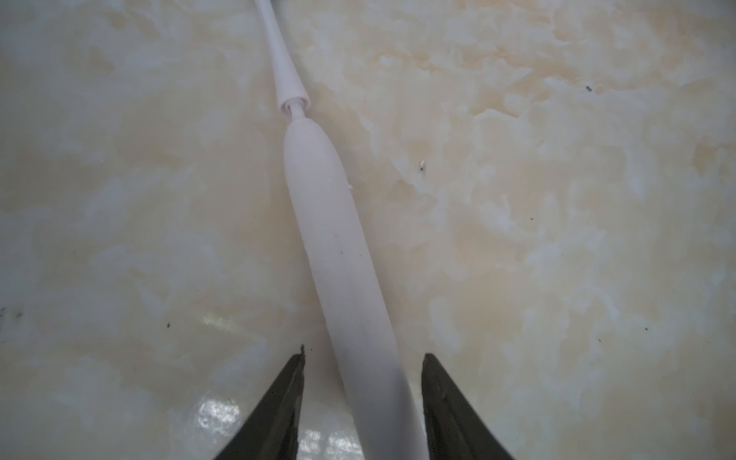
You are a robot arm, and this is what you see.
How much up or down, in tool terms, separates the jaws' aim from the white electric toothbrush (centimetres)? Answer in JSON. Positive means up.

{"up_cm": -0.8}

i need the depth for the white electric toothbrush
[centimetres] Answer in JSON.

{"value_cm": 8.4}

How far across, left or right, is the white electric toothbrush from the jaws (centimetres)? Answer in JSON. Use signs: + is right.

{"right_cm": 0.9}

